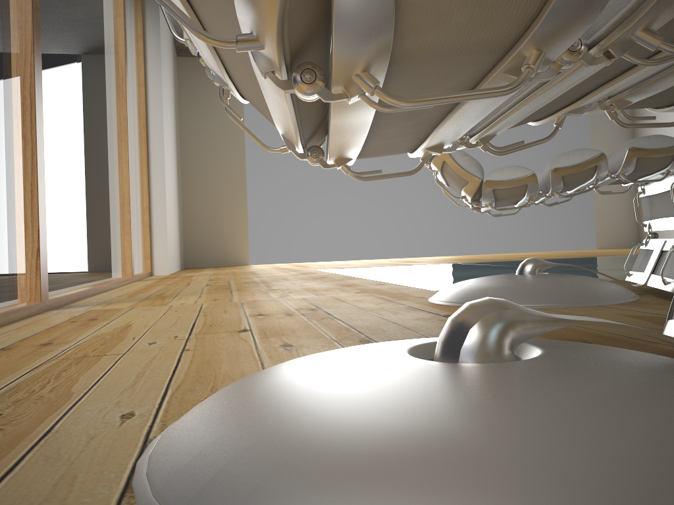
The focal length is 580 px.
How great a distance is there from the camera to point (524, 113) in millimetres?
527

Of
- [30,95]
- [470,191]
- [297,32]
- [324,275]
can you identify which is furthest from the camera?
[324,275]

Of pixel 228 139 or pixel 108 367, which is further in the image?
pixel 228 139

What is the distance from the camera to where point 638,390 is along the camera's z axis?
382 mm

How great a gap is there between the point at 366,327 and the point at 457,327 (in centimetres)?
67

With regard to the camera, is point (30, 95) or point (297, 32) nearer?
point (297, 32)

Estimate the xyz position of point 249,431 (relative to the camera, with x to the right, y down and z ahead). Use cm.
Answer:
(-6, 13, 38)

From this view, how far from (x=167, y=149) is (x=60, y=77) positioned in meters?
2.83

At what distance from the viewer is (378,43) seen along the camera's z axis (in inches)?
11.3

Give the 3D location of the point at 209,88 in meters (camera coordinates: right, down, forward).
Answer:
(-1.49, -1.71, 6.81)

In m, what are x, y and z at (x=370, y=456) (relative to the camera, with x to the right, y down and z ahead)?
(0.02, 0.12, 0.32)

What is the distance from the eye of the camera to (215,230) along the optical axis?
22.2 ft

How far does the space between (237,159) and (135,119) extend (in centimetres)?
268

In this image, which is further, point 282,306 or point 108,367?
point 282,306

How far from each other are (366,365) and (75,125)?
7.38ft

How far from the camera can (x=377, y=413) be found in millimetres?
365

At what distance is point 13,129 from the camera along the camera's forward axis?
1.64 meters

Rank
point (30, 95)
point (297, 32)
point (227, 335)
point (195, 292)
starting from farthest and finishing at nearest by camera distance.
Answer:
point (195, 292) > point (30, 95) > point (227, 335) > point (297, 32)

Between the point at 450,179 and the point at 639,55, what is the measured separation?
1.03 metres

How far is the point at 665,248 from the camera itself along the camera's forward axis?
149cm

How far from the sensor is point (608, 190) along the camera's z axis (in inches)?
307

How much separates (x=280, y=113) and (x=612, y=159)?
121 cm

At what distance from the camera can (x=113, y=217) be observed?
315 centimetres
